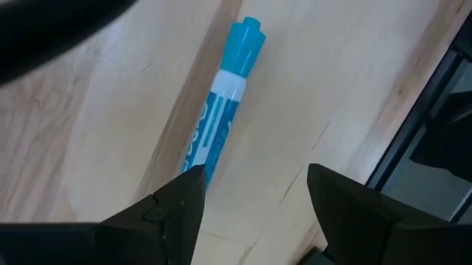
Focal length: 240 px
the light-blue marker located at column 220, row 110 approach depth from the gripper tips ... 0.03 m
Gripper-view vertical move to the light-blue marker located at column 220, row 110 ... Up
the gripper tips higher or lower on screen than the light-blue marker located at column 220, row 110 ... Lower
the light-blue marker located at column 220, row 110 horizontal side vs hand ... Left
